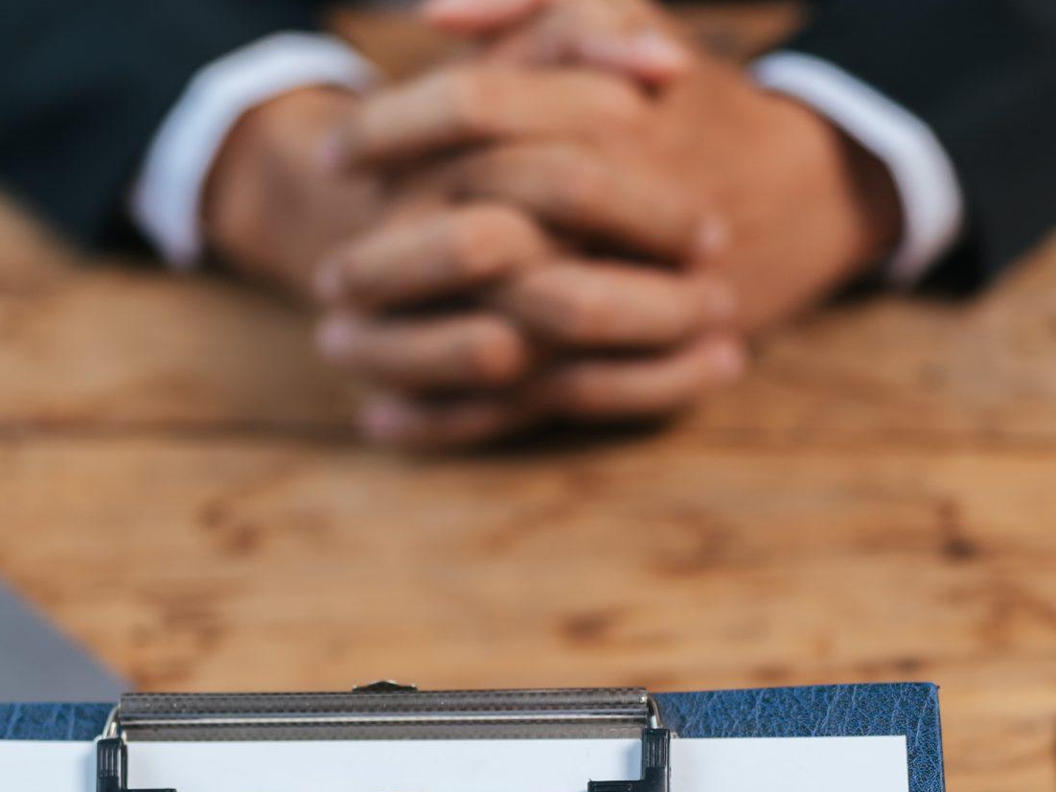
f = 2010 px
In camera coordinates, the white shirt cuff located at [216, 121] has a depth of 65 cm.
In camera coordinates, the blue leather clipboard located at [684, 712] has a depth of 41 cm.
In camera coordinates, the clipboard located at [409, 722] has a depth of 41 cm.
In camera coordinates, the metal clip on clipboard located at [379, 725] has a depth of 41 cm.
